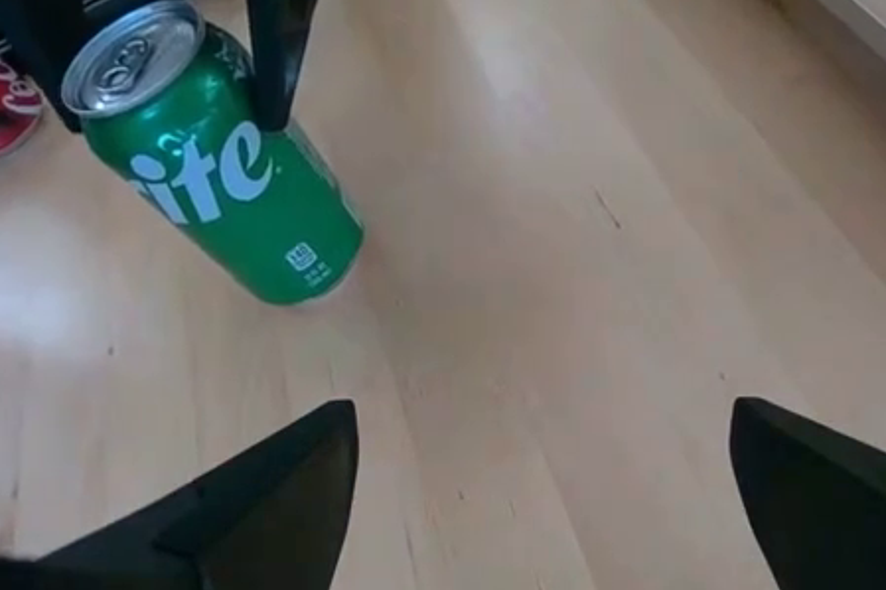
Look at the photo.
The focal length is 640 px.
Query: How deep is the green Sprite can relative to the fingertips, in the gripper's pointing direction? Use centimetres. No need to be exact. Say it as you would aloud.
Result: fourteen centimetres
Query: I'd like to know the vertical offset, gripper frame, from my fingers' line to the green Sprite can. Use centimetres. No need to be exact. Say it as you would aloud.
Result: two centimetres up
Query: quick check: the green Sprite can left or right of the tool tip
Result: left
